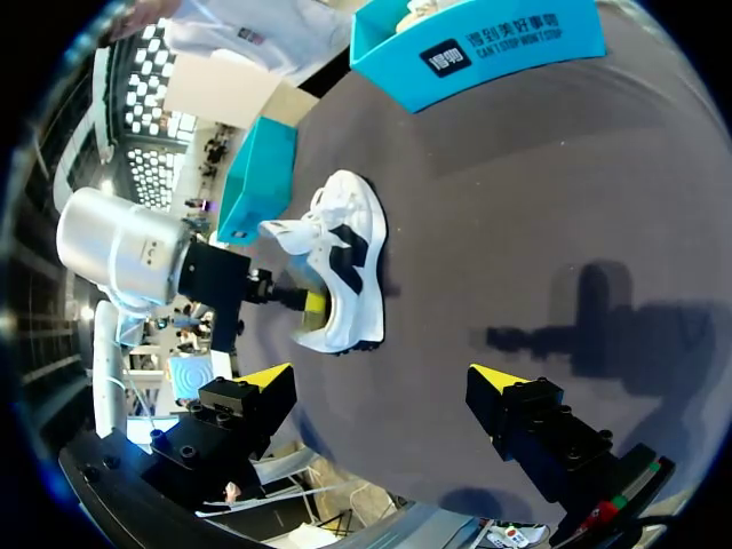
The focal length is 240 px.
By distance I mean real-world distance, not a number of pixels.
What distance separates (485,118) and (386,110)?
21.0cm

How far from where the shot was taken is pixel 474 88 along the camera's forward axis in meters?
0.254

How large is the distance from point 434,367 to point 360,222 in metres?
0.226

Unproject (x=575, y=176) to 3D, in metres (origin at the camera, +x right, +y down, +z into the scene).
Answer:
(0.210, -0.113, 0.178)

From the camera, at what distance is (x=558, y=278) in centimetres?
19.7

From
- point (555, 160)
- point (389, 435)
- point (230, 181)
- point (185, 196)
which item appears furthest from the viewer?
point (185, 196)

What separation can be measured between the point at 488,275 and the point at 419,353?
137 mm

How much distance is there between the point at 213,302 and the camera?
0.207m

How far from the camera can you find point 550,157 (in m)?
0.196

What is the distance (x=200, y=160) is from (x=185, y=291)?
783.7 cm

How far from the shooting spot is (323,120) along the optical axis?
529 millimetres

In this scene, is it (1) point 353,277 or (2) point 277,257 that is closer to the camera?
(1) point 353,277

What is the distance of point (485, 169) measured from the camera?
0.254 m

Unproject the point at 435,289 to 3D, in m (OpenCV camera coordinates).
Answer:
(0.067, 0.011, 0.298)

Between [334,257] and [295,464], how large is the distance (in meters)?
1.761

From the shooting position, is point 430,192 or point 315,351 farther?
point 315,351

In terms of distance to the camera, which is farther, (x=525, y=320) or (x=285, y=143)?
(x=285, y=143)

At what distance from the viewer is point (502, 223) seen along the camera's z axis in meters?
0.241

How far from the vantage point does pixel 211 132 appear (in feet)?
15.192

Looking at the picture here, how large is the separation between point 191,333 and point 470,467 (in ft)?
17.571

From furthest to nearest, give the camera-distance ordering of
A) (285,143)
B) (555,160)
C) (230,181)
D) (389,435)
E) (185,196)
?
(185,196), (230,181), (285,143), (389,435), (555,160)

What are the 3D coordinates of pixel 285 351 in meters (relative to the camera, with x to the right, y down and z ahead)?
(-0.250, 0.183, 0.569)

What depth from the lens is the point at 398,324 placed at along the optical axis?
33.3 cm
